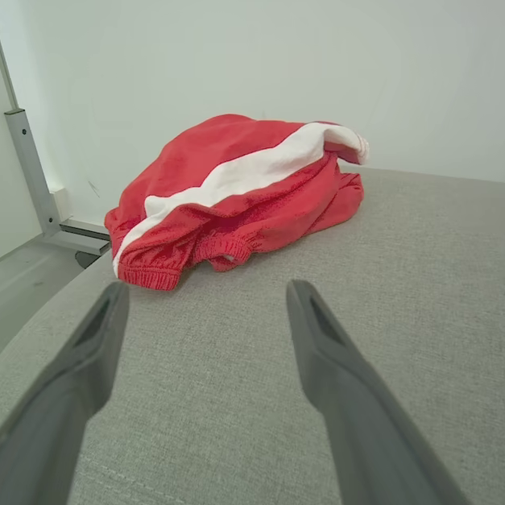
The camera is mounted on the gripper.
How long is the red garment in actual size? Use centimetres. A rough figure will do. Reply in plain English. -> Measured end to end, the red garment is approximately 25 centimeters.
